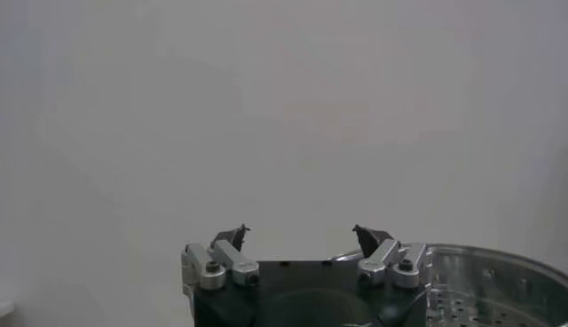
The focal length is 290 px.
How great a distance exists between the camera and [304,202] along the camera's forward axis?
0.635m

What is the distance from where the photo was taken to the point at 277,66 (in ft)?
2.003

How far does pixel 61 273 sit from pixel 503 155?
0.992m

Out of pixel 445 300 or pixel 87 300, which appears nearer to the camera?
pixel 445 300

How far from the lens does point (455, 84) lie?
0.628 m

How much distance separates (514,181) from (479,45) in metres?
0.309

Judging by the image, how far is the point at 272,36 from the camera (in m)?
0.603

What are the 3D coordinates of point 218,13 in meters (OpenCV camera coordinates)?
(-0.136, -0.308, 0.593)

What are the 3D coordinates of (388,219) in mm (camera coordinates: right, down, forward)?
(228, 120, 646)

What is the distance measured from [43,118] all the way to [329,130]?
59.2 cm

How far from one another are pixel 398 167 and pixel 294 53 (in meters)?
0.331

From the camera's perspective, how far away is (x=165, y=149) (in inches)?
24.07

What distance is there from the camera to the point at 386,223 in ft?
2.122

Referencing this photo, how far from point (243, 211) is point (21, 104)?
49.9 centimetres

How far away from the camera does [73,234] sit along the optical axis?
60.9cm

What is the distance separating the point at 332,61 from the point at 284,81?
10.9 centimetres

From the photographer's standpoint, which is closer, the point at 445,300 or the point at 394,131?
the point at 445,300

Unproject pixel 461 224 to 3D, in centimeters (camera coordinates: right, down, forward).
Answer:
(39.7, 13.4, 65.2)

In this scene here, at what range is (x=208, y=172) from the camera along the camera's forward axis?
0.620 m

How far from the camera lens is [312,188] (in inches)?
24.95

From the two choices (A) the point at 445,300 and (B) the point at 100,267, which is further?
(B) the point at 100,267
